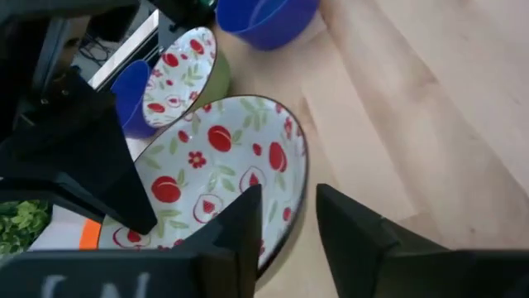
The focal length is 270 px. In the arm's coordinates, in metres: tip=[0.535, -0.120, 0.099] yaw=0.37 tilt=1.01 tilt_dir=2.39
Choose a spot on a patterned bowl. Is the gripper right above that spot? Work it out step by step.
Patterned bowl: at (188, 84)
Going straight down, the gripper lands at: (366, 239)
Error right in the picture ≈ -0.175 m
Error up in the picture ≈ 0.206 m
Picture right, in the arm's axes = (cos(yaw), sin(yaw)) = (cos(0.37), sin(0.37)) = (0.932, 0.362)
Picture up, in the arm's axes = (-sin(yaw), cos(yaw)) = (-0.362, 0.932)
Move = error right × picture right + error up × picture up = -0.175 × (0.932, 0.362) + 0.206 × (-0.362, 0.932) = (-0.238, 0.129) m
Goal = tip + move = (0.535, -0.120) + (-0.238, 0.129) = (0.297, 0.009) m
Distance to move = √((-0.238)² + 0.129²) = 0.271 m
Lined up (within 0.02 m)? 0.271 ≥ 0.02, so no
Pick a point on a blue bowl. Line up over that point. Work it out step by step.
Blue bowl: at (267, 21)
Going straight down, the gripper lands at: (366, 239)
Error right in the picture ≈ -0.038 m
Error up in the picture ≈ 0.195 m
Picture right, in the arm's axes = (cos(yaw), sin(yaw)) = (cos(0.37), sin(0.37)) = (0.932, 0.362)
Picture up, in the arm's axes = (-sin(yaw), cos(yaw)) = (-0.362, 0.932)
Move = error right × picture right + error up × picture up = -0.038 × (0.932, 0.362) + 0.195 × (-0.362, 0.932) = (-0.106, 0.168) m
Goal = tip + move = (0.535, -0.120) + (-0.106, 0.168) = (0.429, 0.048) m
Distance to move = √((-0.106)² + 0.168²) = 0.199 m
Lined up to begin with (within 0.02 m)? 0.199 ≥ 0.02, so no
